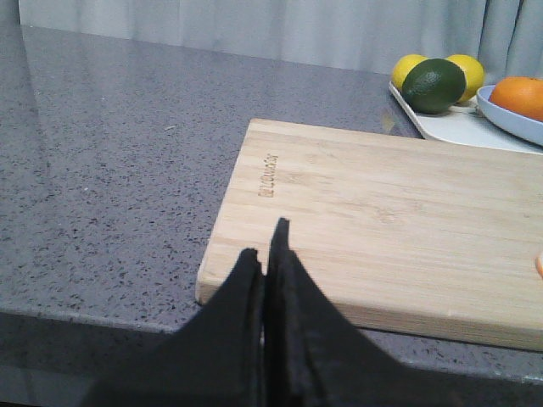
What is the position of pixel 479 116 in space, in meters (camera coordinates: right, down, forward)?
(0.277, -0.091, 0.560)

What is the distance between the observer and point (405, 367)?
0.066 m

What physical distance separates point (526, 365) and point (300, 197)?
0.149 meters

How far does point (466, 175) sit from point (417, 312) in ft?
0.593

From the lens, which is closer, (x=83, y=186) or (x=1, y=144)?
(x=83, y=186)

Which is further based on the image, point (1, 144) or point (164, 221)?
point (1, 144)

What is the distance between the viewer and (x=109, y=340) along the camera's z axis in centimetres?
19.2

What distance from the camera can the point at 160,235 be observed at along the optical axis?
25.0 centimetres

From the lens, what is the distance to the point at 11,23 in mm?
780

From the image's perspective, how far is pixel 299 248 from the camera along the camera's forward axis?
226mm

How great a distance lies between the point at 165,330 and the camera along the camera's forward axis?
0.618 feet

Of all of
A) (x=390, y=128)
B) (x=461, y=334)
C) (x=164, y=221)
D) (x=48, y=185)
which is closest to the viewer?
(x=461, y=334)

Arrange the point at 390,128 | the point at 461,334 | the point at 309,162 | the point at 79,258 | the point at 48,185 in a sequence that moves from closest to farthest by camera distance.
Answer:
the point at 461,334, the point at 79,258, the point at 48,185, the point at 309,162, the point at 390,128

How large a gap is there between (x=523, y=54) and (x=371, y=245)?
0.666 metres

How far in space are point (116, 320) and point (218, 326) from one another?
134 mm

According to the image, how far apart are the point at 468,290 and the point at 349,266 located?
0.196ft

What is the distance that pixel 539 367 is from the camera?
0.632ft

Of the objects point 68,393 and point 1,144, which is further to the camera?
point 1,144

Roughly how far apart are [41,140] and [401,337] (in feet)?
1.031

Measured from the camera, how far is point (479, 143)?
0.461 metres

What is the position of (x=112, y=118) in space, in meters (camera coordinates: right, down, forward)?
(-0.157, -0.065, 0.412)

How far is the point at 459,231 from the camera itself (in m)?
0.261

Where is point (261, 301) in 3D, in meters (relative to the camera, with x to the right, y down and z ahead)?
(-0.003, 0.031, 0.111)
